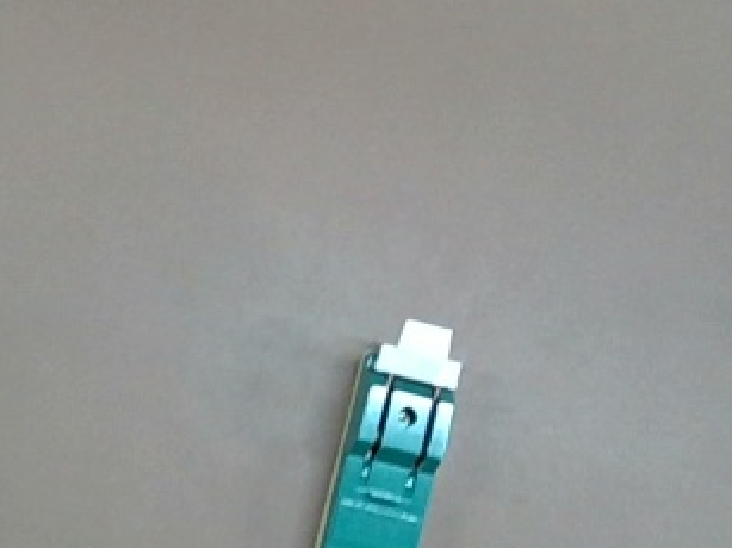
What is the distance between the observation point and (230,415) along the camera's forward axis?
0.456m

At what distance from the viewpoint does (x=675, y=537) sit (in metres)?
0.477

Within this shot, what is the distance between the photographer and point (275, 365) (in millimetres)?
465

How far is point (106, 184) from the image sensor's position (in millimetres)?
471

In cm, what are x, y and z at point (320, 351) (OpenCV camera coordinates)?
(-2.4, 4.0, 47.0)

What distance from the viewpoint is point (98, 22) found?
0.489 m

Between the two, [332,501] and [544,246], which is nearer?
[332,501]

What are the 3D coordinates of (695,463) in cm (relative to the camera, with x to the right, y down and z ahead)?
(16.7, 9.8, 48.7)

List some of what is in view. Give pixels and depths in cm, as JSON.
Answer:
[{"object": "load switch", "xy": [389, 477], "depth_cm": 43.1}]

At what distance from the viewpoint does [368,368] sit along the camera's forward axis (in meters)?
0.442

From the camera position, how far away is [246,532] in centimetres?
44.4

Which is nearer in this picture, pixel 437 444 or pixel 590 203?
pixel 437 444

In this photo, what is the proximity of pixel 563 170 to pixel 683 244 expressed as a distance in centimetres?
7.5

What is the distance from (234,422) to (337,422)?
5.1 centimetres

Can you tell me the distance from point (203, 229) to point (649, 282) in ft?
0.775

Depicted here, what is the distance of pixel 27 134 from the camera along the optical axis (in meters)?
0.470

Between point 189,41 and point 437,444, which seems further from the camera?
point 189,41

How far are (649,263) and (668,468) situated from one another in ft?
0.353
